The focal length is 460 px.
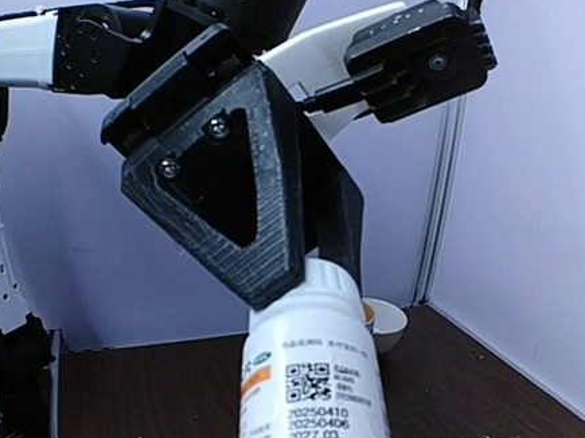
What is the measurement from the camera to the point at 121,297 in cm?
70.7

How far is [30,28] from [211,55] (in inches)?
7.97

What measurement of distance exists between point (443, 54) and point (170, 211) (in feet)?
0.364

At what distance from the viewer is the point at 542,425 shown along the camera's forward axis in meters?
0.546

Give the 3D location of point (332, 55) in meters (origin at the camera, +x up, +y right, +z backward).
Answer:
(0.066, 0.016, -0.176)

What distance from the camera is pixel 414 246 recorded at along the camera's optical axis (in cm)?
93.2

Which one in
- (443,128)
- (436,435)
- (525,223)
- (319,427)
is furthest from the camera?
(443,128)

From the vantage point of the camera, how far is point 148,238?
27.59 inches

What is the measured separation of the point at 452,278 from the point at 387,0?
0.552 meters

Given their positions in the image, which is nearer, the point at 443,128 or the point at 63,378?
the point at 63,378

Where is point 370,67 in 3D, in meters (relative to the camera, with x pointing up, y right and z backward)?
(0.056, 0.028, -0.161)

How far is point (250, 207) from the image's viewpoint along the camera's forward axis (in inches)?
6.20

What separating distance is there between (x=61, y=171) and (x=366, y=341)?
63.2cm

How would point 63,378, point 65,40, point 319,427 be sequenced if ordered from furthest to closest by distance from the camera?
point 63,378 → point 65,40 → point 319,427

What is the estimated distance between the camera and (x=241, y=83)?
5.77 inches

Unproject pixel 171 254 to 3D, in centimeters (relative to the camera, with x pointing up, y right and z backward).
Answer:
(-5.7, -19.7, -72.4)

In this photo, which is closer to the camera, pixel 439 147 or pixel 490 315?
pixel 490 315

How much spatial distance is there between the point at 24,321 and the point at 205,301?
373mm

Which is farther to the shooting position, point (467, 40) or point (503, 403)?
point (503, 403)

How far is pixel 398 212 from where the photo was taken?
2.916 ft

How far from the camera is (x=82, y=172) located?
0.627m

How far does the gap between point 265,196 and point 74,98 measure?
58.3 cm

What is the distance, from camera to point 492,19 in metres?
0.746
